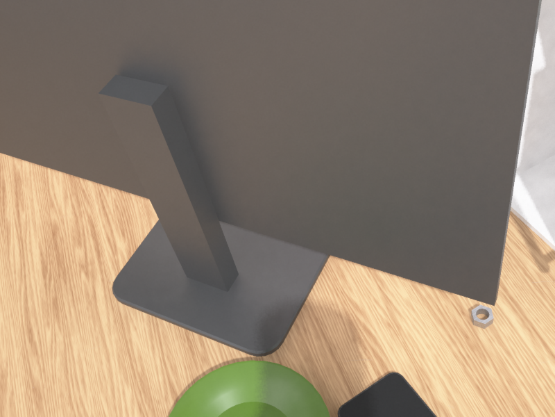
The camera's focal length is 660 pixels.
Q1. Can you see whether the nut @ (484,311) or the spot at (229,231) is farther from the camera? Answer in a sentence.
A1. The spot at (229,231) is farther.

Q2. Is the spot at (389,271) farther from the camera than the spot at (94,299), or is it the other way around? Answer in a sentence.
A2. The more distant is the spot at (94,299).

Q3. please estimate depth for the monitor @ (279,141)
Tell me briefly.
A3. Close to 0.525 m.

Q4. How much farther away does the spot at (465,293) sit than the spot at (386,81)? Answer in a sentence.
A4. The gap is 0.137 m.

